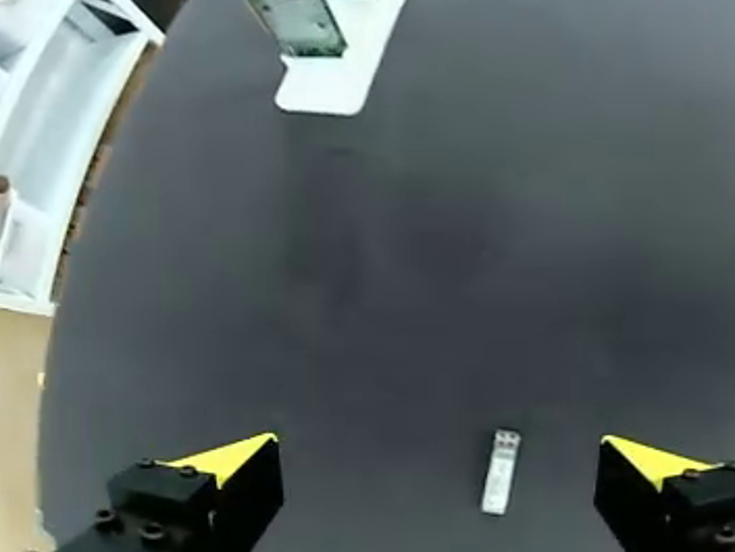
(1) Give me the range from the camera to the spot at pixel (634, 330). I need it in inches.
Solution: 10.0 inches
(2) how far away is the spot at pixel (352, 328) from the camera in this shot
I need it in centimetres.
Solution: 31.0 centimetres
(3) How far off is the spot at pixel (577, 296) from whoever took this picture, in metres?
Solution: 0.271 metres
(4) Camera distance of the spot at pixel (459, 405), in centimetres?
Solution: 27.8 centimetres
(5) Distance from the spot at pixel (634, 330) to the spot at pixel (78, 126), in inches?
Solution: 73.3 inches
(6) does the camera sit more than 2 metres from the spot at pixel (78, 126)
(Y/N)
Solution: N
